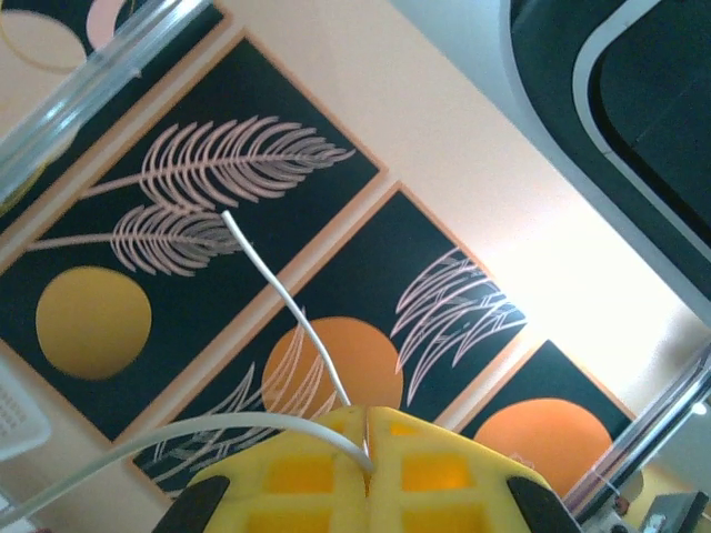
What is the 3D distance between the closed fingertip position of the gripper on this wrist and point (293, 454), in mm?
25

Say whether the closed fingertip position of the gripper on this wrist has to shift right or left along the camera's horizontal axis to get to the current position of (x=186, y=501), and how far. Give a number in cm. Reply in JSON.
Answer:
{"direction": "left", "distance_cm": 2.3}

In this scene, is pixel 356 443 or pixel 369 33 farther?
pixel 369 33

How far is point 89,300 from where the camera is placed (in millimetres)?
689

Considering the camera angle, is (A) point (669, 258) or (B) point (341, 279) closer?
(B) point (341, 279)

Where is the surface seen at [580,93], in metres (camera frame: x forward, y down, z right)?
(2.047, -0.824, 1.067)

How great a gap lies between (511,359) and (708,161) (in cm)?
202.8

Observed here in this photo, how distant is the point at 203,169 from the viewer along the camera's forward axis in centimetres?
69.8

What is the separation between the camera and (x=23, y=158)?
663mm

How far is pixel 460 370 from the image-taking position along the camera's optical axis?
71.6 cm

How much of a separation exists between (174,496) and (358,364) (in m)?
0.358

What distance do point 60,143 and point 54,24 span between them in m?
0.181

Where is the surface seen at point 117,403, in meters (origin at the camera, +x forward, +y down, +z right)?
(0.690, 0.213, -0.374)

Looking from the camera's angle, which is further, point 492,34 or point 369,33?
point 492,34

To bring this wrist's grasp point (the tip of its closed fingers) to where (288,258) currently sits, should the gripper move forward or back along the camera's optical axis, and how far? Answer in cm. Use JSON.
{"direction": "forward", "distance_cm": 61.1}

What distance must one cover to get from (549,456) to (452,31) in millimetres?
2398

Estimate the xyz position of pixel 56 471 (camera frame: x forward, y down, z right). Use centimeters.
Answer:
(68.0, 31.7, -46.5)

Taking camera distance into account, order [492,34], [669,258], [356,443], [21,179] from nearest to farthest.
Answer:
1. [356,443]
2. [21,179]
3. [492,34]
4. [669,258]

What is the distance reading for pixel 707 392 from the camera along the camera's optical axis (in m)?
0.678

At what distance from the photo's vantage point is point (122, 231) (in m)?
0.691

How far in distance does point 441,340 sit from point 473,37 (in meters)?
2.180

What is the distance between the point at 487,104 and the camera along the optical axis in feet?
2.332

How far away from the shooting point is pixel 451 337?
2.347 feet

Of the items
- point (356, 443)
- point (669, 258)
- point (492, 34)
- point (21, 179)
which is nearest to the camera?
point (356, 443)

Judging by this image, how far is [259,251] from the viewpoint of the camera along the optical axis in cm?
70.2

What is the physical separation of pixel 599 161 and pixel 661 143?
13.25 inches

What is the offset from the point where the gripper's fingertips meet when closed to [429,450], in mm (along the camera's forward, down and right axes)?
(-21, -4, 11)
